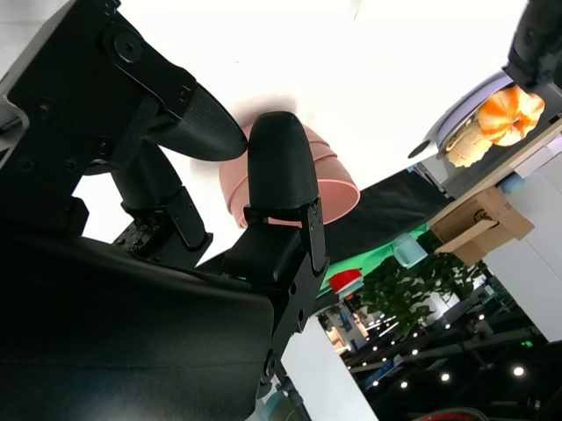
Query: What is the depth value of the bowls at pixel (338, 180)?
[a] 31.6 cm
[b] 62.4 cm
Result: [a] 31.6 cm
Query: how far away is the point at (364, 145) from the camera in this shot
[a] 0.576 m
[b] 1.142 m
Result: [a] 0.576 m
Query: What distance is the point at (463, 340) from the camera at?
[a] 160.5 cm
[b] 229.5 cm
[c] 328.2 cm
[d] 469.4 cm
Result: [d] 469.4 cm
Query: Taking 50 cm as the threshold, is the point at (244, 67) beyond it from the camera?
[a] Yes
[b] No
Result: [b] No
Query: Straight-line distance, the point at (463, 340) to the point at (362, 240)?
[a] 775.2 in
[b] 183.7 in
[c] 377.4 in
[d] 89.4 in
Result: [b] 183.7 in
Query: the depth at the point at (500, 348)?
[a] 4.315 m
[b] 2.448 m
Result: [a] 4.315 m
